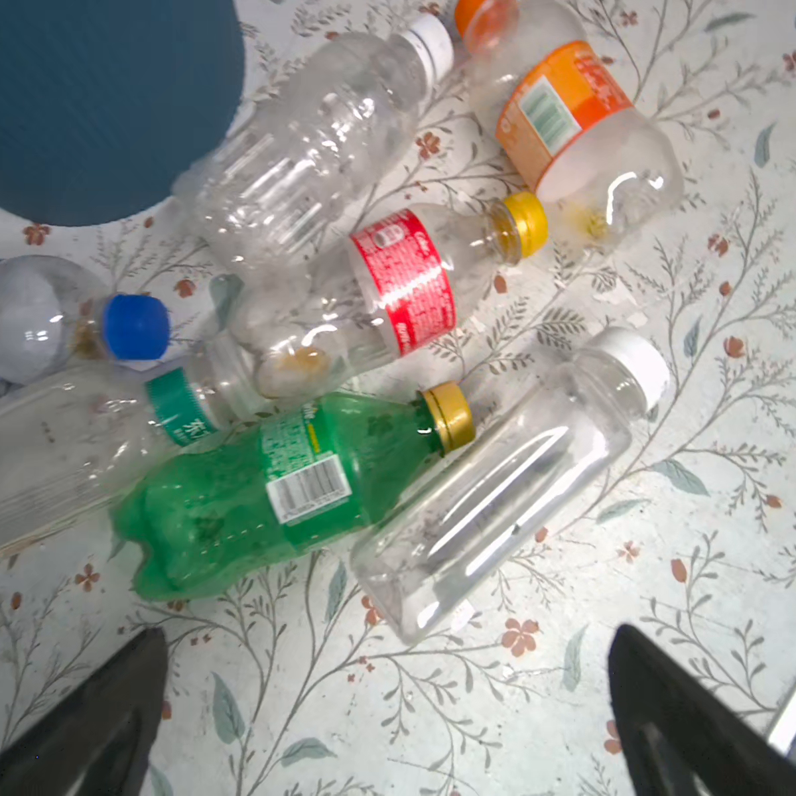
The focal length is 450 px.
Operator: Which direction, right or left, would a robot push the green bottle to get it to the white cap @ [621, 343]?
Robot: Right.
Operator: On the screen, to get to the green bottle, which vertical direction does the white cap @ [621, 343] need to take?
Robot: Down.
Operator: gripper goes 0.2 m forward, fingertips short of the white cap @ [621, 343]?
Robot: No.
